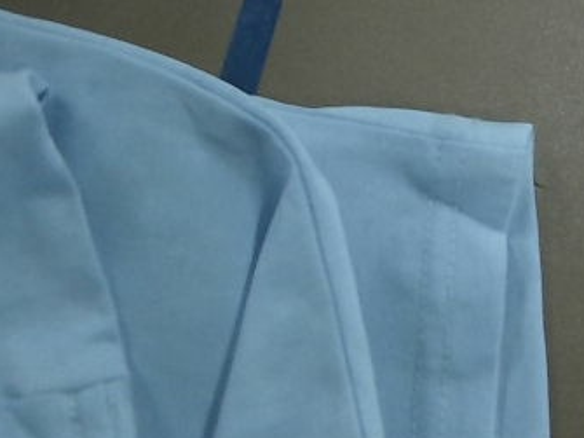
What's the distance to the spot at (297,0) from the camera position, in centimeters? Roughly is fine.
21
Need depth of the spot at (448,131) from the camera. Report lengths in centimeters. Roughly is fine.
20
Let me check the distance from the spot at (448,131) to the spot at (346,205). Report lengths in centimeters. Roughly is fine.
3
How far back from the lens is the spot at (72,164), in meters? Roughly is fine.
0.19
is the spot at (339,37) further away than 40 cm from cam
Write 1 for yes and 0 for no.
0
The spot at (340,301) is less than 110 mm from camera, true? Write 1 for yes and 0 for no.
0
